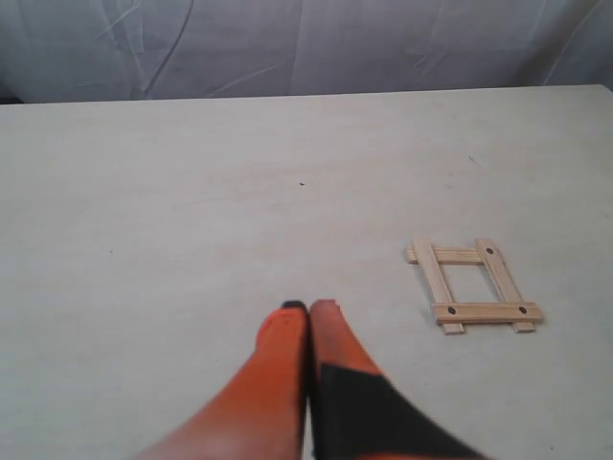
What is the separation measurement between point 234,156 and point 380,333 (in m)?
0.28

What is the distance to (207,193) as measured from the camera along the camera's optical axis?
1.726 ft

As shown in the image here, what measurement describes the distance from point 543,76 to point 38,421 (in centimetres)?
106.2

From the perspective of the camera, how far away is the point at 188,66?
2.537 ft

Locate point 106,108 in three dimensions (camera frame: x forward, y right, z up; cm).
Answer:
(60.9, -25.4, 12.8)

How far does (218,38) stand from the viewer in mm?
750

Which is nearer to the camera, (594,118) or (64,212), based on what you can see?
(64,212)

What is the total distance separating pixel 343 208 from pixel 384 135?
17.8 centimetres

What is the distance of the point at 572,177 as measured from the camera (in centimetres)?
67.0

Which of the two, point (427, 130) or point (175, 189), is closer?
point (175, 189)

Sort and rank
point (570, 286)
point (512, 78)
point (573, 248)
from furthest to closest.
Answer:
1. point (512, 78)
2. point (573, 248)
3. point (570, 286)

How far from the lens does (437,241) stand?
532 millimetres

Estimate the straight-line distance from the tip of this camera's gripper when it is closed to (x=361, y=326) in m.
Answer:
0.33

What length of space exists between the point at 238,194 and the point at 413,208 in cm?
20.9

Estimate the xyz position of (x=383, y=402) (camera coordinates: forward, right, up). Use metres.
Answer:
(0.073, 0.012, -0.030)

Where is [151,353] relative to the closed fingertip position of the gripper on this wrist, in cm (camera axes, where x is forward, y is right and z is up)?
(26.2, -12.5, -8.4)

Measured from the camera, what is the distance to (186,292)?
1.402ft

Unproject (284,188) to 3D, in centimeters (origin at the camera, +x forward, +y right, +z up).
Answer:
(55.3, -2.4, 2.4)

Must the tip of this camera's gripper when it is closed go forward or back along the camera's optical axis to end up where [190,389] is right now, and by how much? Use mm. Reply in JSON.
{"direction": "forward", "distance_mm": 246}

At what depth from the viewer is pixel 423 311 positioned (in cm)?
45.7

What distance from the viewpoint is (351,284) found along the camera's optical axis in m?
0.47

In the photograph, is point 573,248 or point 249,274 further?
point 573,248

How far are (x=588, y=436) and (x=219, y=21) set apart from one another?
0.69 meters

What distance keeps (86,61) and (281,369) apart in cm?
76.4

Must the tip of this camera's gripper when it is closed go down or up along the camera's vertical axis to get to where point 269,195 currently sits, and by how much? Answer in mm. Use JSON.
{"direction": "up", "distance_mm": 46}

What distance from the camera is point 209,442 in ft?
0.20

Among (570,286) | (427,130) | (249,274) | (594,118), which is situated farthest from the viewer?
(594,118)
